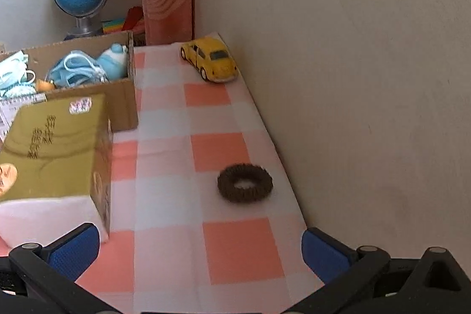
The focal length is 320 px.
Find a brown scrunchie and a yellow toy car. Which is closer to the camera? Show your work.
Brown scrunchie: pixel (232, 175), depth ≈ 27.5 cm
Yellow toy car: pixel (208, 55), depth ≈ 40.9 cm
Comparison: 27.5 < 40.9
Closer: brown scrunchie
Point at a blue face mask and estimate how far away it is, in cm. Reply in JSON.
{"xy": [77, 68], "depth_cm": 29.8}
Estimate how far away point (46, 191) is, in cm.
20.0
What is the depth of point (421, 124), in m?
0.122
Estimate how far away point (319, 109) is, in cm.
22.9
